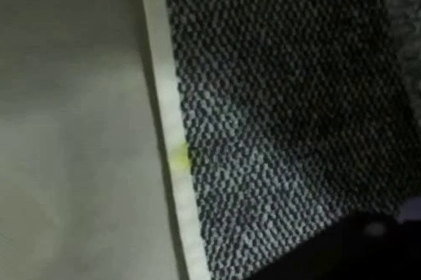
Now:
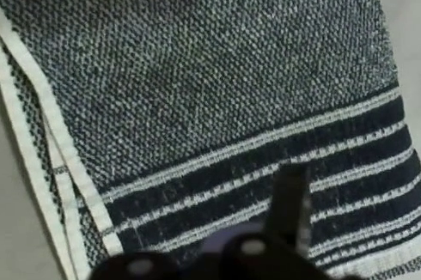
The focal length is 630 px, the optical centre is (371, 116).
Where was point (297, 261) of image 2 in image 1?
on the gripper
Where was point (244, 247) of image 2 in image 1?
on the gripper
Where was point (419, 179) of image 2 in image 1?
out of view
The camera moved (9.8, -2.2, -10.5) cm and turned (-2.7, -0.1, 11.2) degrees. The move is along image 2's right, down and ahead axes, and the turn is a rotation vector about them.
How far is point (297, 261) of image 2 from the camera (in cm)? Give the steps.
In image 1: it moves with the camera, so can't triangulate
Depth by eye ≈ 11.1 cm
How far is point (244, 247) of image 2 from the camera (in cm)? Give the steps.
In image 1: it moves with the camera, so can't triangulate
Depth by eye ≈ 11.4 cm
